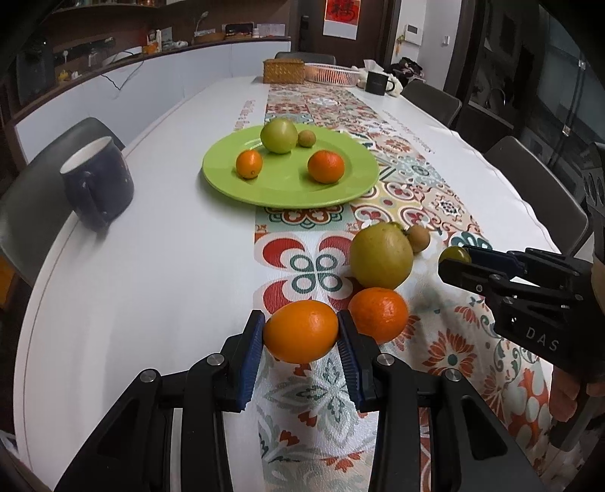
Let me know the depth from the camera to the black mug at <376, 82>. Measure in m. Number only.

0.690

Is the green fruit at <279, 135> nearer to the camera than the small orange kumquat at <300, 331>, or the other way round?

small orange kumquat

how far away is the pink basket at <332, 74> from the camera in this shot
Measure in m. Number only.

0.701

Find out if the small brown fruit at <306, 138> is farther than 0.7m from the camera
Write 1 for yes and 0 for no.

0

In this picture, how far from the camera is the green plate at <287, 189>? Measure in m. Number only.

0.243

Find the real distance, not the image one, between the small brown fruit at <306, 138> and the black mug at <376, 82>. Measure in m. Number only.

0.715

